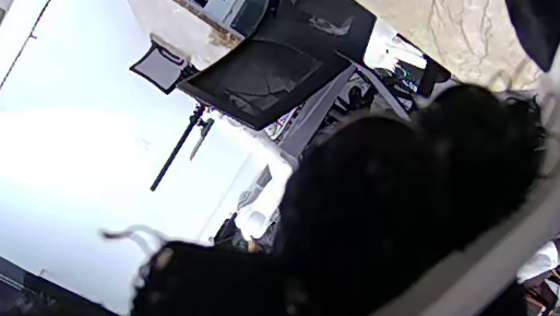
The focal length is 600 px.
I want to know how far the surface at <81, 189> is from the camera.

4127 millimeters.

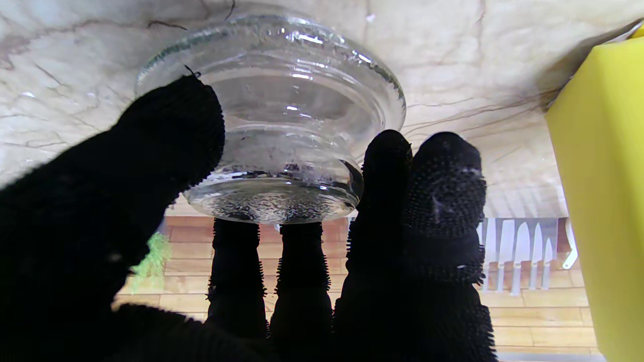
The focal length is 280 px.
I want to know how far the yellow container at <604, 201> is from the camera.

94 millimeters.

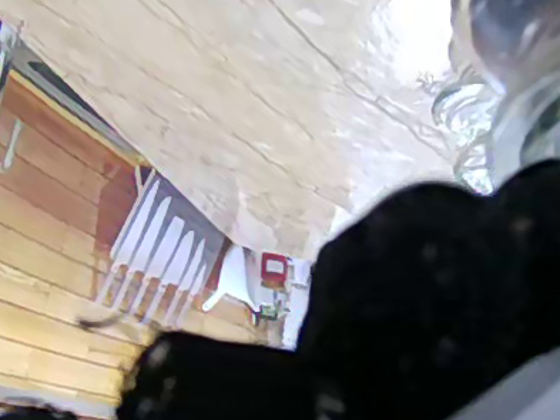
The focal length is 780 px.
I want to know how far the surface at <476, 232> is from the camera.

77 millimeters.

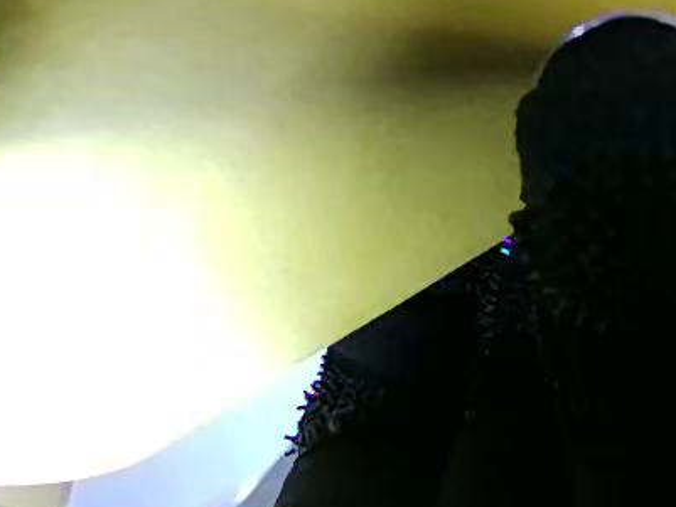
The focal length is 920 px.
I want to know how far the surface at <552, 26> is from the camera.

113 millimeters.

